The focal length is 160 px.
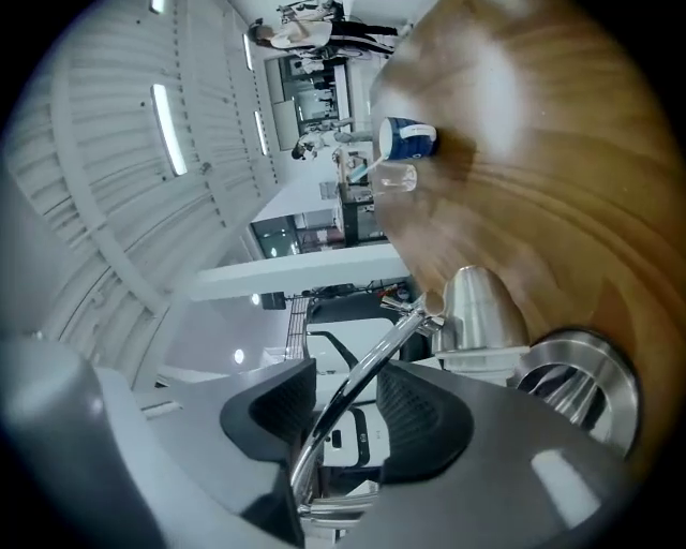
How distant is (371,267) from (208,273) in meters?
1.578

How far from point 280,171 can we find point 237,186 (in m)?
1.951

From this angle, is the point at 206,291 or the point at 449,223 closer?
the point at 449,223

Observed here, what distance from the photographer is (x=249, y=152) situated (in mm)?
2739

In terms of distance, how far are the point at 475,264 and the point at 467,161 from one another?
0.151 m

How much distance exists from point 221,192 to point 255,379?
312.4 centimetres

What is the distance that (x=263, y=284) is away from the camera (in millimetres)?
1308

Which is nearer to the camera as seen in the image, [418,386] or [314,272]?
[418,386]

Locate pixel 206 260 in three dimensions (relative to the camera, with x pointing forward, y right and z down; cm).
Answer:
(163.9, -170.5, -21.9)

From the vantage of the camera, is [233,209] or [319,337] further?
[233,209]

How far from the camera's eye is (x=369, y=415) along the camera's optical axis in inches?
37.25

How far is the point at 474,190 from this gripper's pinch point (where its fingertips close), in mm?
266

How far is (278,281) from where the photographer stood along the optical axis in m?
1.299

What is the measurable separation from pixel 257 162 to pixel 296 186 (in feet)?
4.227

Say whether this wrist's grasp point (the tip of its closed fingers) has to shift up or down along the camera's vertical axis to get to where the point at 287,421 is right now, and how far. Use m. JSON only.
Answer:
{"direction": "down", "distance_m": 0.028}

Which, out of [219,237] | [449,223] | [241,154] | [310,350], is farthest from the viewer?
[241,154]

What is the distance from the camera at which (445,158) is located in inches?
8.25

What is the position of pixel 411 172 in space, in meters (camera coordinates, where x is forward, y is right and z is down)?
(0.315, 0.153, -0.242)

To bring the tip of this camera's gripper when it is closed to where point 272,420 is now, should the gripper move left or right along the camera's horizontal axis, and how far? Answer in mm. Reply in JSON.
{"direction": "left", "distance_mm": 28}

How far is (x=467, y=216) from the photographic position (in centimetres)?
19.8

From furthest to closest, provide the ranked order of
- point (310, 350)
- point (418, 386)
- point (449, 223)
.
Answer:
point (310, 350) > point (449, 223) > point (418, 386)

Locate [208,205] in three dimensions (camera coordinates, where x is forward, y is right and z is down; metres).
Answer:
(1.825, -1.973, -1.055)

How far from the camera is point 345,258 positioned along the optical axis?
1.273 metres

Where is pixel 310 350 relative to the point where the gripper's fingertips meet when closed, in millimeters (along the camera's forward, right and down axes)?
(1086, -258, 516)

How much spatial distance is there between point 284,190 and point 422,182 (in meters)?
4.972

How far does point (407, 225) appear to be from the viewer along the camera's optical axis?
419mm

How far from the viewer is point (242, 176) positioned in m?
2.637
